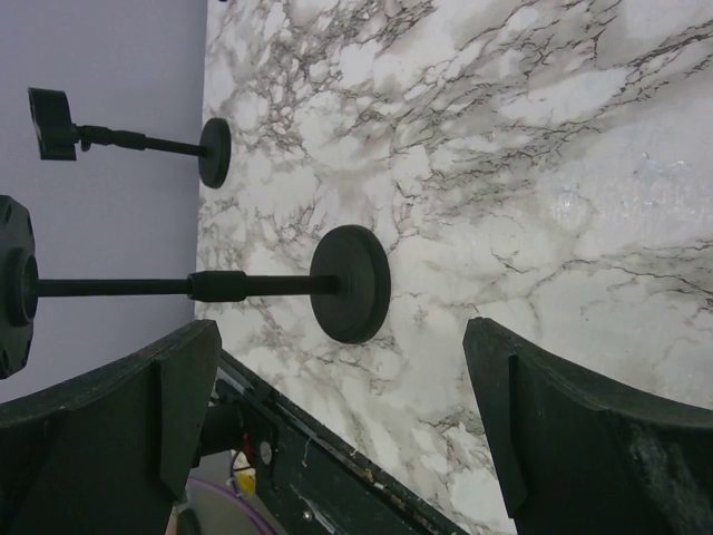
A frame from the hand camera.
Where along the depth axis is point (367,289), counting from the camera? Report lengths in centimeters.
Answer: About 37.2 cm
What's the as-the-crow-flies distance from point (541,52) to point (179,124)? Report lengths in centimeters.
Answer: About 68.8 cm
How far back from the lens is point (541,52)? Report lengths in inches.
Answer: About 10.2 in
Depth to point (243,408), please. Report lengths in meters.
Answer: About 0.597 m
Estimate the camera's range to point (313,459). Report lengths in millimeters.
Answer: About 471 mm
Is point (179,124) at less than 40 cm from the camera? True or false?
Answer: False
